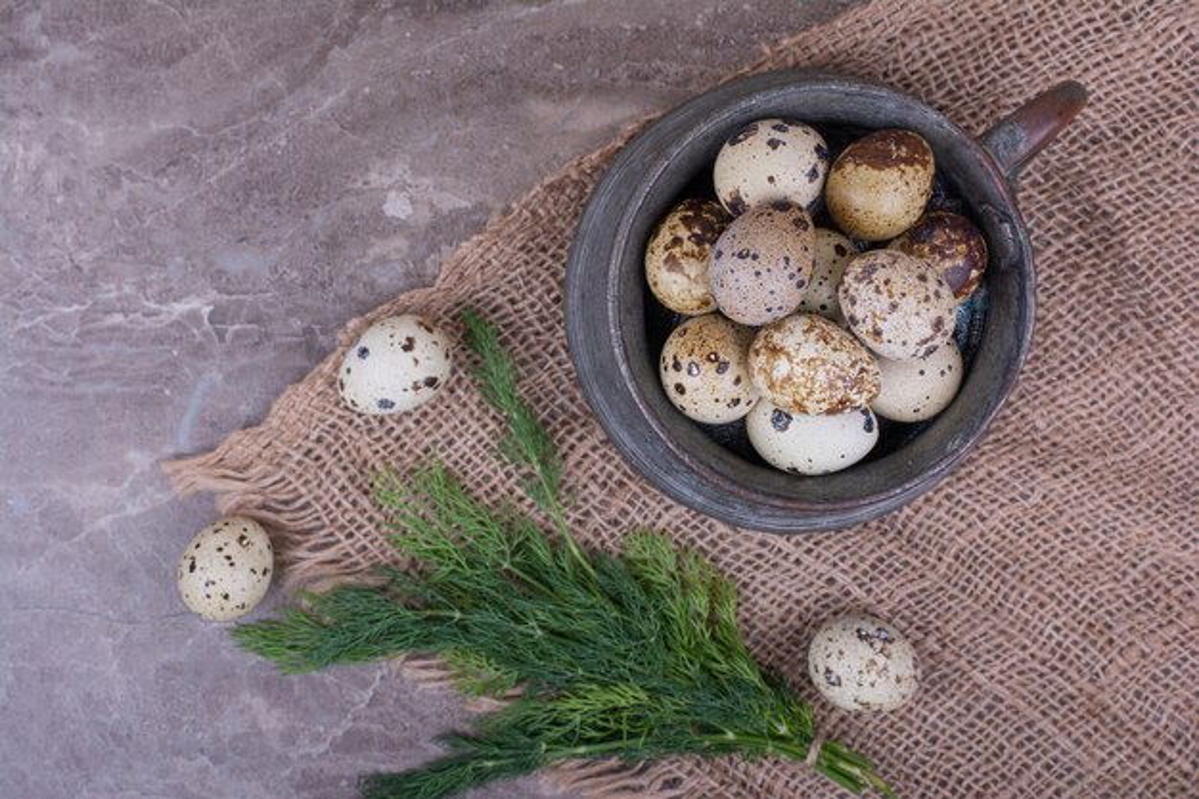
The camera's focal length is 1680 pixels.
> The green dill frond at (516, 414) or the bowl rim: which one is nearer the camera?
The bowl rim is closest.
> depth from camera for the dark metal bowl at (638, 320)
Roughly 446 millimetres.
> Roughly how far is the speckled quail egg at (813, 366) from the dark metal bowl at (638, 320) in the actual scene?
Looks like 55 millimetres.
> Report the point-to-point distance between the green dill frond at (516, 414) and the bowl rim at (611, 311).
Roughly 82 millimetres in a straight line.
> Quick check: how far is the surface at (893, 533) from the pile of quail eggs at (814, 292)?
Estimated: 100 millimetres.
> Assess if the speckled quail egg at (813, 366) is at a larger distance from the camera than the surface at (311, 487).
No
> What distance separates the pile of quail eggs from the camera?
Its depth is about 439 millimetres.
